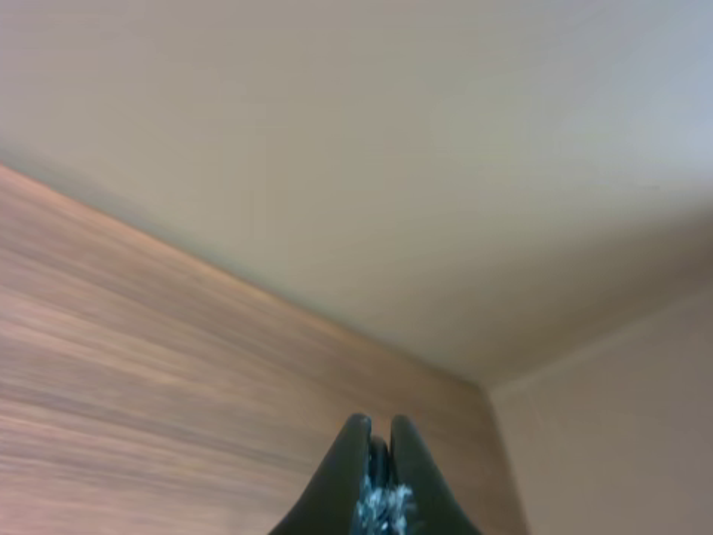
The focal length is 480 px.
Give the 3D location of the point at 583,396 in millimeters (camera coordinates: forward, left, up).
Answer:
(858, -417, -237)

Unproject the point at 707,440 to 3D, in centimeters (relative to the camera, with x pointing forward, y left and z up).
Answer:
(69.1, -53.2, -26.2)

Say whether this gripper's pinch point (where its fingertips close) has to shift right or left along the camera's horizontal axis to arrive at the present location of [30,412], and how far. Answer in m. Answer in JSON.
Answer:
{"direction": "left", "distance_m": 0.268}

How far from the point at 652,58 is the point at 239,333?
1.844 feet

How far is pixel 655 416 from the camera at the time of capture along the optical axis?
0.76 meters

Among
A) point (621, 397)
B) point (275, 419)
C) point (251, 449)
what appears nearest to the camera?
point (251, 449)

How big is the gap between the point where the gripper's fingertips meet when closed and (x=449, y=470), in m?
0.74

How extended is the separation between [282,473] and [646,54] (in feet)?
1.96

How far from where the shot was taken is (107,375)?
462mm

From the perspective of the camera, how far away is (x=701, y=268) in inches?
29.94

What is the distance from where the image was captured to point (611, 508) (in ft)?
2.45

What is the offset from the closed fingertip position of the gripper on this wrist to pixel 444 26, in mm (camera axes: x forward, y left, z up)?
(355, -79, 263)

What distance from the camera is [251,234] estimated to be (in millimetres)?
620

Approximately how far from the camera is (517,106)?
51.9 centimetres

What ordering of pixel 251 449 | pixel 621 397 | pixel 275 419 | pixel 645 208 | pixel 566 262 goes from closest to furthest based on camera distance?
pixel 251 449 < pixel 275 419 < pixel 645 208 < pixel 566 262 < pixel 621 397

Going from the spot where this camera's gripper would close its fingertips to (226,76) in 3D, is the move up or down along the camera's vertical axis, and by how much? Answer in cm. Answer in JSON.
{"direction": "up", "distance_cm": 21.8}

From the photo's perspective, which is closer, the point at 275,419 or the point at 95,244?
the point at 95,244

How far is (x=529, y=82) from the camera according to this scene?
49.9cm

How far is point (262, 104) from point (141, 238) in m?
0.22

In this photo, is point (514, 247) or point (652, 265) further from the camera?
point (652, 265)

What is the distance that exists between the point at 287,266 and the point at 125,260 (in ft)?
0.67

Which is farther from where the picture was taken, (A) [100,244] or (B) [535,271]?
(B) [535,271]

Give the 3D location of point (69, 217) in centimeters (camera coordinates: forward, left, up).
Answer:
(52.5, 30.4, 5.3)

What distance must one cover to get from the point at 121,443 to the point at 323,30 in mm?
415

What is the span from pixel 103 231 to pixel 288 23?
304 mm

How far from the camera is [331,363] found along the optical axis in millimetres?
696

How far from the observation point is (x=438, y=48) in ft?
1.53
